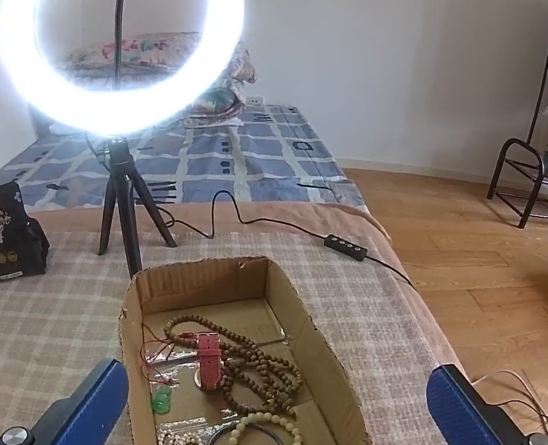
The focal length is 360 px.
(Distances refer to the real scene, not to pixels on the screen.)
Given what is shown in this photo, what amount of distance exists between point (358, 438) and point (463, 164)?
2.012 meters

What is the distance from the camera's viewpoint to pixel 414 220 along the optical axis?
4.633ft

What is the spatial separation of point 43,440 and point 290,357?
1.070ft

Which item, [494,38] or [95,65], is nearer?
[95,65]

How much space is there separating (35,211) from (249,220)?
17.38 inches

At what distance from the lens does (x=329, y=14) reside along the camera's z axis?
1.464 meters

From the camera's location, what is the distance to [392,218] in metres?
1.405

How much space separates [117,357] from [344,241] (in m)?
0.376

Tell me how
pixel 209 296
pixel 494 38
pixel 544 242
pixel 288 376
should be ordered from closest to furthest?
pixel 288 376 < pixel 209 296 < pixel 544 242 < pixel 494 38

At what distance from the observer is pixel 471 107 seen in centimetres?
171.0

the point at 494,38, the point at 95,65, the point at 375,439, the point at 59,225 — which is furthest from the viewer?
the point at 494,38

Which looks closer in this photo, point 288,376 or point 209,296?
point 288,376

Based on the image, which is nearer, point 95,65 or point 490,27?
point 95,65

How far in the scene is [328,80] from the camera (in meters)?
1.626

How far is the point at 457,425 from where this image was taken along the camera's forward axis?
0.076 m

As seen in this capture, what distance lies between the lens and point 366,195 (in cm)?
158.2

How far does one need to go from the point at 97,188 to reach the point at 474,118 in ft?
6.195

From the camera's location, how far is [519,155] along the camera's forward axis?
1691 millimetres

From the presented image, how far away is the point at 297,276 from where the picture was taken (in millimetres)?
495

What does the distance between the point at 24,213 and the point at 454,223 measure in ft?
4.986

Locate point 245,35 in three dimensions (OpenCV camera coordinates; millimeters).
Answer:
(-129, -857, 1490)

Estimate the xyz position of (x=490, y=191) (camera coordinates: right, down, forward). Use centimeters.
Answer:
(118.5, -19.7, 173.3)

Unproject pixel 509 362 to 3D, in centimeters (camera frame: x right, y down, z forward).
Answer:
(63.5, 35.9, 76.5)
